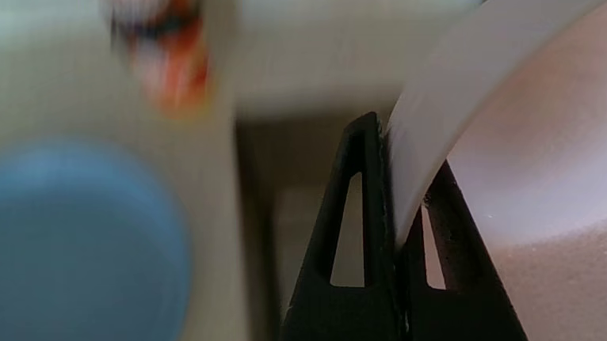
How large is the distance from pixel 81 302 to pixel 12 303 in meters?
0.046

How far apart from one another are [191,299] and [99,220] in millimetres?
93

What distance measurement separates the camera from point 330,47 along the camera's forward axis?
463 millimetres

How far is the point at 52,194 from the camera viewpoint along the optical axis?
393 millimetres

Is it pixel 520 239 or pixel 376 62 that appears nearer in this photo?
pixel 520 239

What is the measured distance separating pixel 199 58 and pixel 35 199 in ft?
0.527

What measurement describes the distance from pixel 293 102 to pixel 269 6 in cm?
11.2

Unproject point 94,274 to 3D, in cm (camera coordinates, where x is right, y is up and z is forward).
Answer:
(-14.4, -7.2, 36.8)

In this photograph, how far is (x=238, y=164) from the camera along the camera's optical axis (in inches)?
16.37

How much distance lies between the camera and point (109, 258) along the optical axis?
1.223 ft

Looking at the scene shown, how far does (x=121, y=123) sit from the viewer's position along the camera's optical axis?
16.60 inches

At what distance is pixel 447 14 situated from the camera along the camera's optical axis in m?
0.487

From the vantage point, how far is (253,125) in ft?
1.425

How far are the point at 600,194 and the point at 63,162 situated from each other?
0.361m

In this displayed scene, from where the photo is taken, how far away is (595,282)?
172mm

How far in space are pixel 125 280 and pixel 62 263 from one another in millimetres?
47

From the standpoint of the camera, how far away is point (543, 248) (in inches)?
6.93

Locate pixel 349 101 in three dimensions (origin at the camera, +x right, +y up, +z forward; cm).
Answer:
(4.0, 5.9, 43.8)

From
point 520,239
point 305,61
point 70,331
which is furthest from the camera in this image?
point 305,61

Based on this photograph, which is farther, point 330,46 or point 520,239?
point 330,46

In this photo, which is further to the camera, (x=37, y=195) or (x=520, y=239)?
(x=37, y=195)

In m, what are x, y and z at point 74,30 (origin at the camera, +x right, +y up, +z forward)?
(-0.204, 0.126, 0.469)

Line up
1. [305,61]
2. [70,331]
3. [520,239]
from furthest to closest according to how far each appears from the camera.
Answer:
1. [305,61]
2. [70,331]
3. [520,239]
